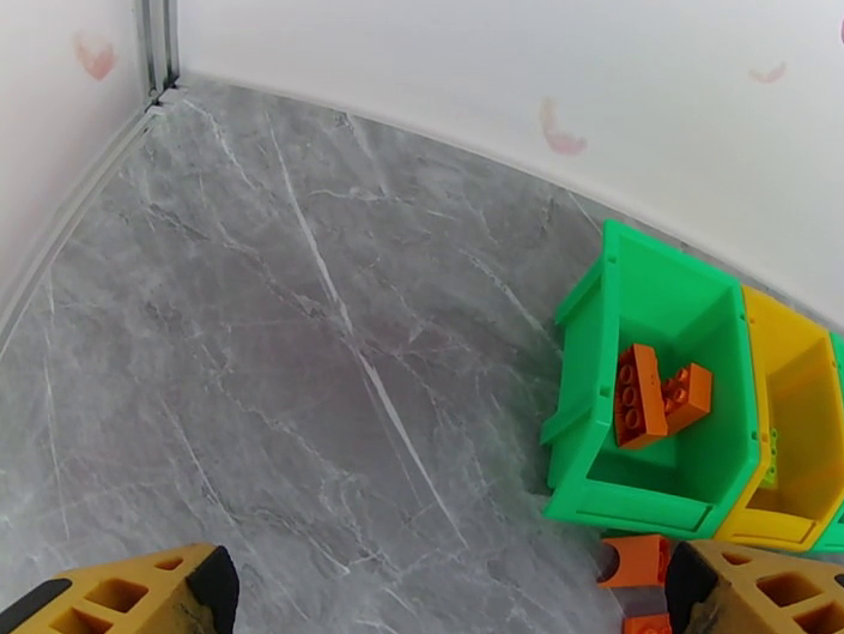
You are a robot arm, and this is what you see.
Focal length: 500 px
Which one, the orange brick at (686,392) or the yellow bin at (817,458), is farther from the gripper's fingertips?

The yellow bin

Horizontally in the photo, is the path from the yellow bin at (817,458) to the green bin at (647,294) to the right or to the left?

Left

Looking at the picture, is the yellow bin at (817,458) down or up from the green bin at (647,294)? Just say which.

Down

